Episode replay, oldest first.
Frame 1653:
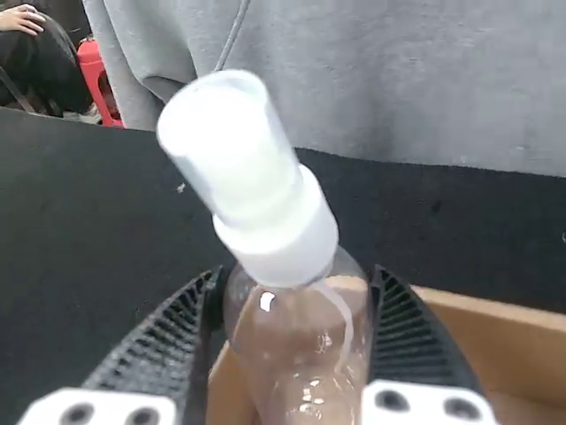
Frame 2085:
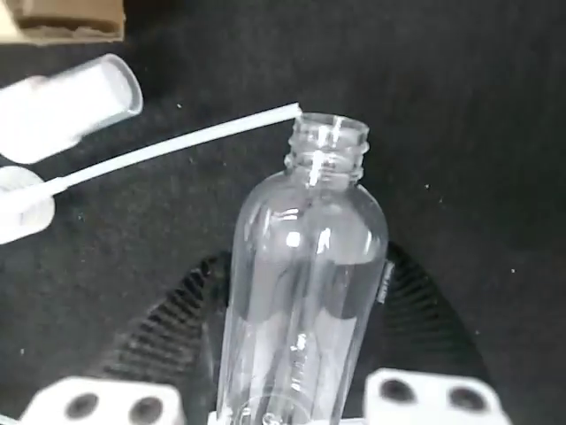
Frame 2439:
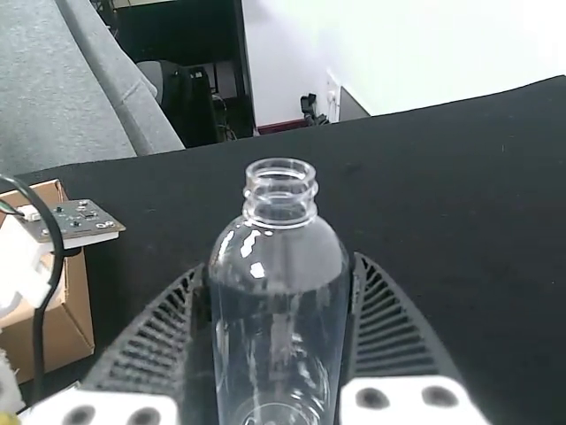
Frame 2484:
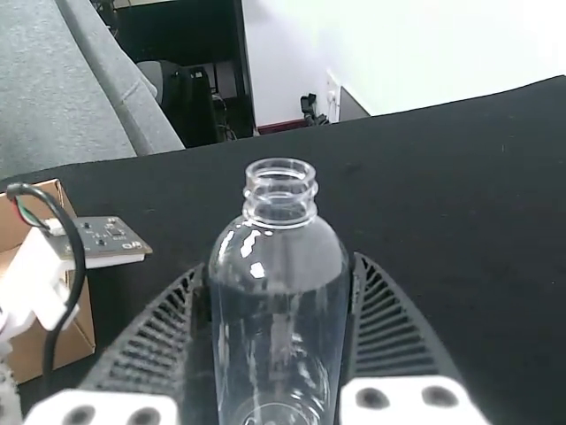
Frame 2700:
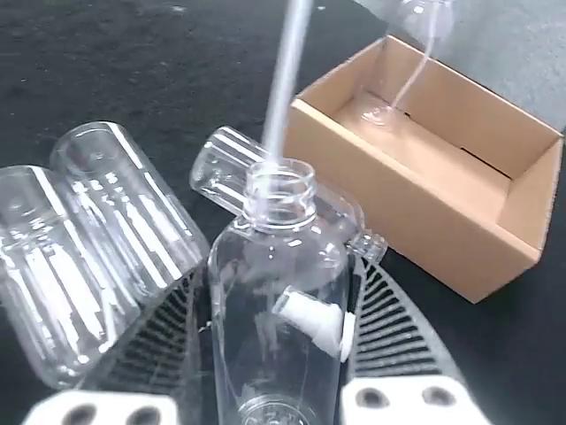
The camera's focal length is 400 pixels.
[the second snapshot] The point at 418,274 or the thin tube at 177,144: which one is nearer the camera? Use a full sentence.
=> Comparing how far the point at 418,274 and the thin tube at 177,144 are from the camera, the nearer is the point at 418,274.
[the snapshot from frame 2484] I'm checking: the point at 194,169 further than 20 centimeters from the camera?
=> Yes
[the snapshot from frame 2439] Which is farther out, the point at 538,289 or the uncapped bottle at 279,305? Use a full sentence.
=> As for the point at 538,289 and the uncapped bottle at 279,305, the farther away is the point at 538,289.
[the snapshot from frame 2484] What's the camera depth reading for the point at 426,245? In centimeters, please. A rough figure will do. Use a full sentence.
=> The point at 426,245 has a depth from the camera of 30 centimeters.
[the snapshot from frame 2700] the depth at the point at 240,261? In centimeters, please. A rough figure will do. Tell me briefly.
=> The point at 240,261 sits 11 centimeters from the camera.
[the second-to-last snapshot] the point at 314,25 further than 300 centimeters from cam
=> No
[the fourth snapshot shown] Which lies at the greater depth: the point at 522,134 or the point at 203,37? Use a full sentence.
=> Of the point at 522,134 and the point at 203,37, the one with the larger depth is the point at 203,37.
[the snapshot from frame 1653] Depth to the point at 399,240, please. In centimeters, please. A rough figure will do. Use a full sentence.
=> Looking through the camera, the point at 399,240 is about 23 centimeters away.
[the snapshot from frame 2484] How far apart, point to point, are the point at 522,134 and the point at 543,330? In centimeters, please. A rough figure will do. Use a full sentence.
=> The segment joining the point at 522,134 and the point at 543,330 has a length of 23 centimeters.
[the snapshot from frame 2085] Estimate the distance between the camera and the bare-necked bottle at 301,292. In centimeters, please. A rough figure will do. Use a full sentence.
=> Measured from the camera, the bare-necked bottle at 301,292 is 11 centimeters away.
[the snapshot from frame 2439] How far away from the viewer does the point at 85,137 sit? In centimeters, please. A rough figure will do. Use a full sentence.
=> The image puts the point at 85,137 at a depth of 63 centimeters.
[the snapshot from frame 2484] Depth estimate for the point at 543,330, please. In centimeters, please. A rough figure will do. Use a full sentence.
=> The point at 543,330 lies at roughly 24 centimeters from the camera.
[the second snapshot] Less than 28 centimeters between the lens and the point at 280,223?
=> Yes
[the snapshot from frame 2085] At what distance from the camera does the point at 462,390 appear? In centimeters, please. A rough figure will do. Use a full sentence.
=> Along the camera's viewing axis, the point at 462,390 is 8 centimeters out.
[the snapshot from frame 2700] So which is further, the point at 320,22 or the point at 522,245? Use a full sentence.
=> Between the point at 522,245 and the point at 320,22, the one that lies farther from the camera is the point at 320,22.
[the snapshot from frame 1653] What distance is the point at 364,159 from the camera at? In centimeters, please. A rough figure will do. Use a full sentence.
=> Looking through the camera, the point at 364,159 is about 28 centimeters away.
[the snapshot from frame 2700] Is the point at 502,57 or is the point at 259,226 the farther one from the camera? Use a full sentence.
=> From the camera's viewpoint, the farther of the point at 502,57 and the point at 259,226 is the point at 502,57.
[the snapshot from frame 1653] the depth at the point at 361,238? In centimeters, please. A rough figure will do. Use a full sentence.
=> The image puts the point at 361,238 at a depth of 23 centimeters.
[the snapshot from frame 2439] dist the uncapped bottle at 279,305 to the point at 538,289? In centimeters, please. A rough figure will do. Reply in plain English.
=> Straight-line distance, the uncapped bottle at 279,305 to the point at 538,289: 22 centimeters.
